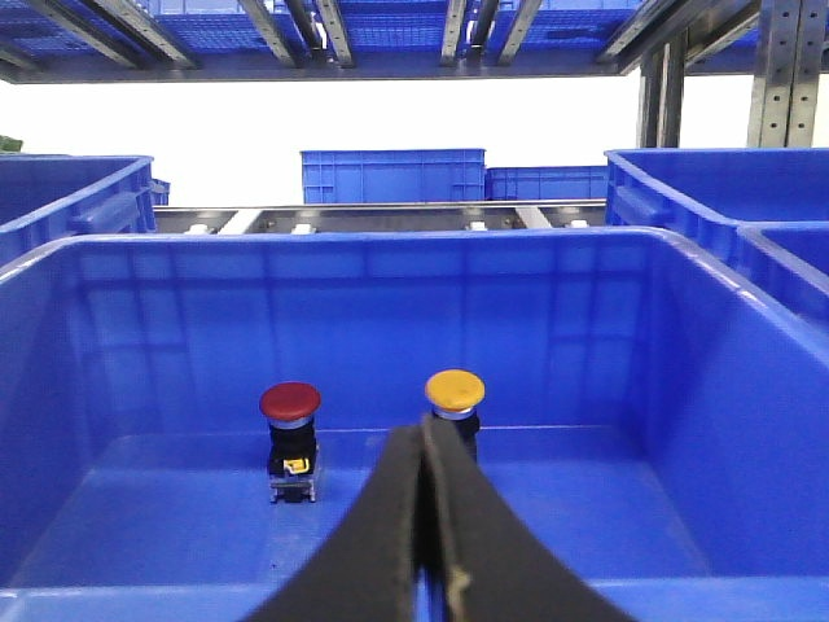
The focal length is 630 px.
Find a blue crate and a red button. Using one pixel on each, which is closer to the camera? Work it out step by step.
Blue crate: pixel (430, 174), depth ≈ 133.1 cm
Red button: pixel (289, 401), depth ≈ 39.8 cm
Depths: 39.8 < 133.1
Closer to the camera: red button
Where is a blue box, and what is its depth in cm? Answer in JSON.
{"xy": [113, 200], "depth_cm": 60.9}
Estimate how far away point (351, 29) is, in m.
1.554
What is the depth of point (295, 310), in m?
0.445
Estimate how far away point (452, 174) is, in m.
1.332
